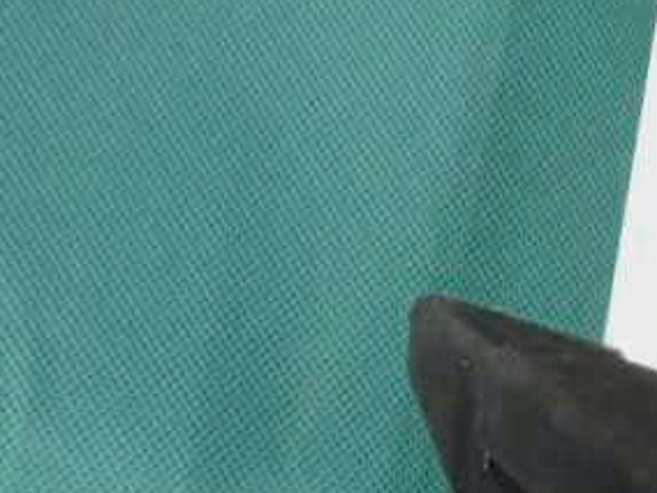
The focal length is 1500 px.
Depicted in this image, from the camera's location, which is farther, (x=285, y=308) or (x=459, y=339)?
(x=285, y=308)

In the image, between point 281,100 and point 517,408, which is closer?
point 517,408

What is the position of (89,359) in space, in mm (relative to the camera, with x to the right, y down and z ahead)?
(-38, 18, 238)

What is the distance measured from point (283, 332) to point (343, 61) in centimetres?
4.8

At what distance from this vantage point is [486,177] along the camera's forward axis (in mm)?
263

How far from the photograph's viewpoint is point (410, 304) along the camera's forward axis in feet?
0.84

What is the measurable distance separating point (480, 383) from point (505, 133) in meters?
0.14

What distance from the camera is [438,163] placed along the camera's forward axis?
26.1cm

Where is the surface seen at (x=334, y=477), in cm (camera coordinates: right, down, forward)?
(0.1, 3.8, 24.6)

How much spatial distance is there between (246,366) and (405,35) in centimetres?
6.5

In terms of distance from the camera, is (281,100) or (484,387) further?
(281,100)

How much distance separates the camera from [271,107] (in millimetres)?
255

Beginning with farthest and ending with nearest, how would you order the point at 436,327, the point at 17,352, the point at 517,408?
the point at 17,352 > the point at 436,327 > the point at 517,408

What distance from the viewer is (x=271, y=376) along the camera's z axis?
0.807 ft

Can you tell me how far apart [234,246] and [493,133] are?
0.166 ft

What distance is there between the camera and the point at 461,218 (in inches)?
10.24

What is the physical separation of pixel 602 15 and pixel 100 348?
108 millimetres

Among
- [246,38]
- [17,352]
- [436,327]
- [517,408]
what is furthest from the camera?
[246,38]

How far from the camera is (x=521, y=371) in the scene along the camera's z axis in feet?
0.41

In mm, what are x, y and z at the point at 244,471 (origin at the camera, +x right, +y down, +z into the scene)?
(-14, 36, 242)

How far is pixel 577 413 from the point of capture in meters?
0.11

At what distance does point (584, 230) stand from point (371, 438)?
5.3 cm

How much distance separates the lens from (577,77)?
271mm
